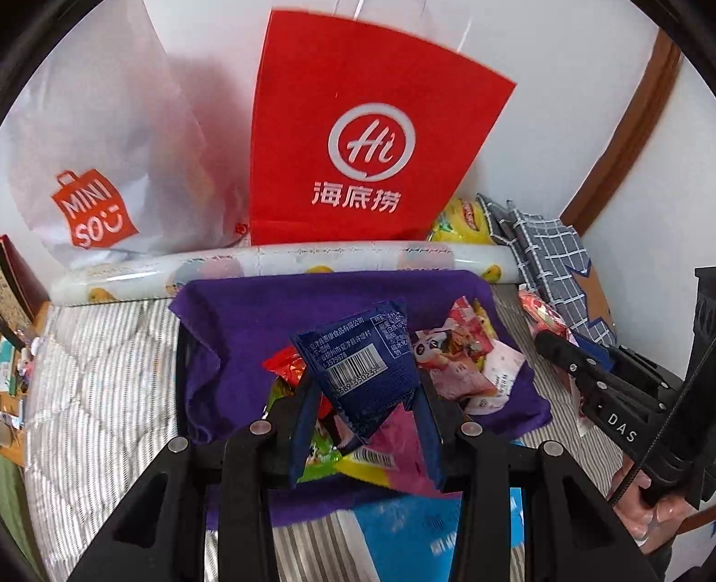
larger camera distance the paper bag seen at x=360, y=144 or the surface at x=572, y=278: The surface at x=572, y=278
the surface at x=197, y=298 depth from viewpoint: 0.23 m
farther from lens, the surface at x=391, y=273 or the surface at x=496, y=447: The surface at x=391, y=273
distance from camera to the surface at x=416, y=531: 0.12 m
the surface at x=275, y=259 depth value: 0.26 m
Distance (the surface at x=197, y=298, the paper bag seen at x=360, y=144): 0.21 m
